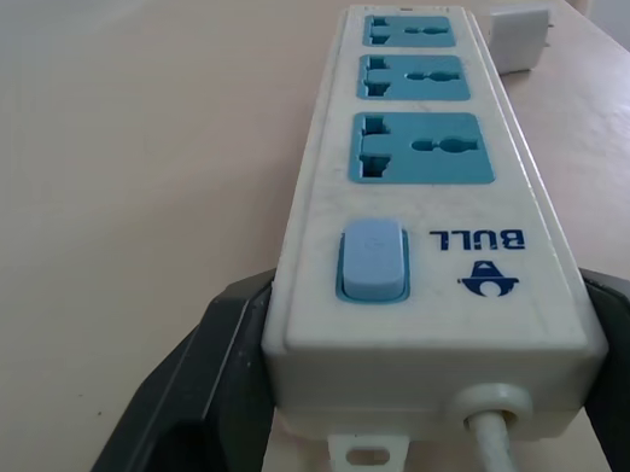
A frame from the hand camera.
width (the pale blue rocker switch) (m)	0.012
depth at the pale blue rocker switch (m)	0.083
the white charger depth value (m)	0.273
